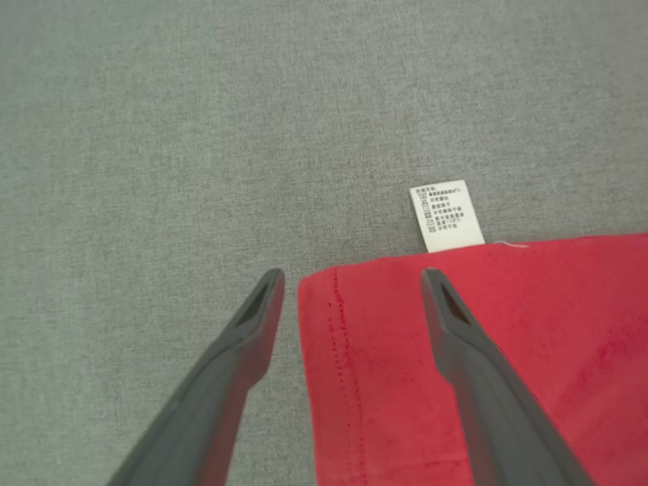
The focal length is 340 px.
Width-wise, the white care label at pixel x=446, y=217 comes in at 2.3 cm.
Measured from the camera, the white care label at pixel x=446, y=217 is 13.9 cm away.
